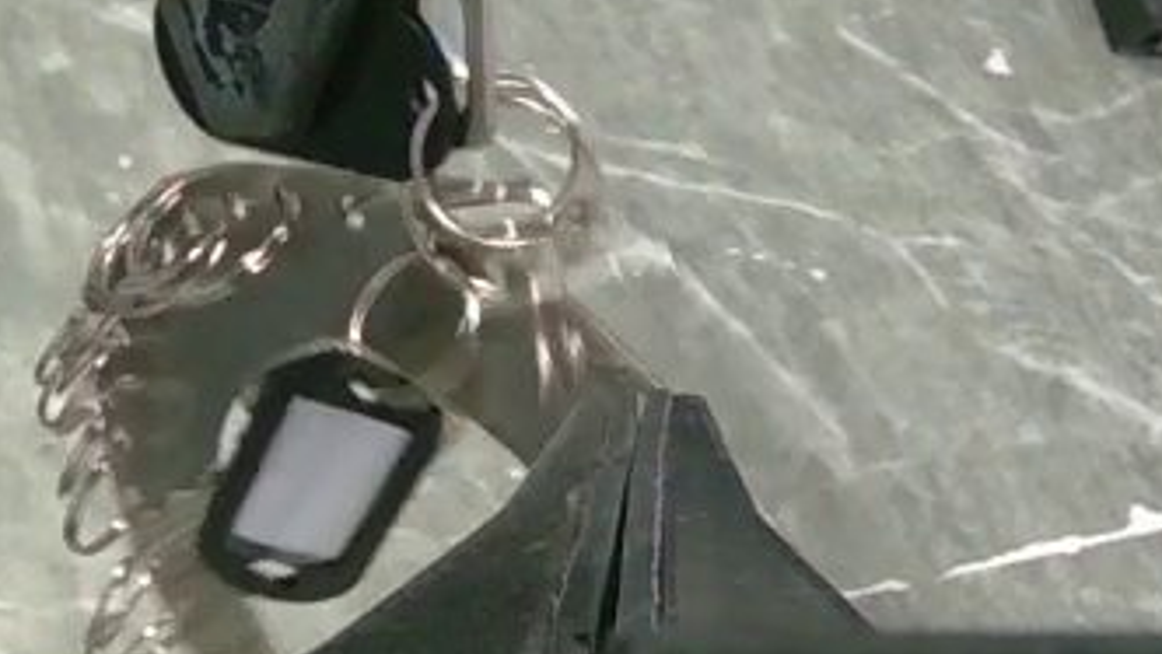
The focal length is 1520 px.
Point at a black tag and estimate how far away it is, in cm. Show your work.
Position in the image: (344, 431)
Endpoints: (238, 443), (391, 520)
Span in the image = sqrt((391 - 238)^2 + (520 - 443)^2) = 171 px
Physical span: about 2.1 cm
Depth = focal length * physical span / span in the image = 1520 * 2.1 / 171 = 18.7 cm
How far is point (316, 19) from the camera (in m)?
0.159
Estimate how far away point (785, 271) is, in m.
0.480
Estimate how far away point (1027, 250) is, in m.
0.531
